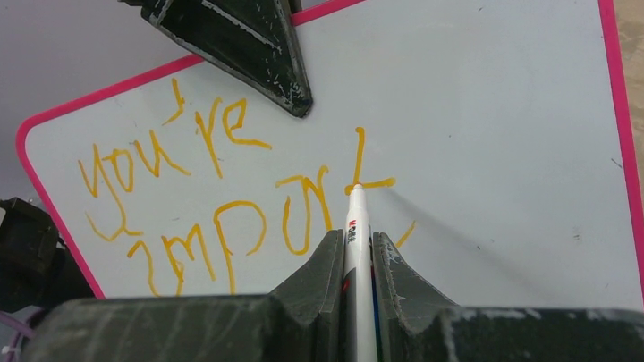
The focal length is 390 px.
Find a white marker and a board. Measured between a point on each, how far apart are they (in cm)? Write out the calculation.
White marker: pixel (362, 337), depth ≈ 9.2 cm
Board: pixel (470, 118), depth ≈ 19.3 cm
Difference in the image plane ≈ 8.5 cm
Depth difference = 19.3 - 9.2 = 10.1 cm
Straight-line distance = sqrt(difference in the image plane^2 + depth difference^2) = sqrt(8.5^2 + 10.1^2) = 13.2 cm
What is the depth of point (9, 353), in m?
0.431
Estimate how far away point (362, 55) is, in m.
0.192
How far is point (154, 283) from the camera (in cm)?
24.4
